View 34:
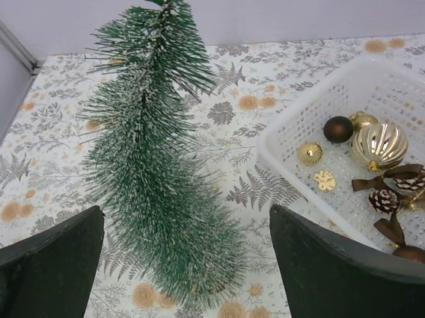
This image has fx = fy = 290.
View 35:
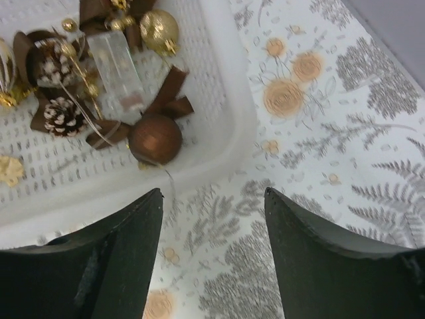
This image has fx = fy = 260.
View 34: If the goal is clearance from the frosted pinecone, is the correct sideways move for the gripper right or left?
Left
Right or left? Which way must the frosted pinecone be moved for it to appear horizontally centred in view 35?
Right
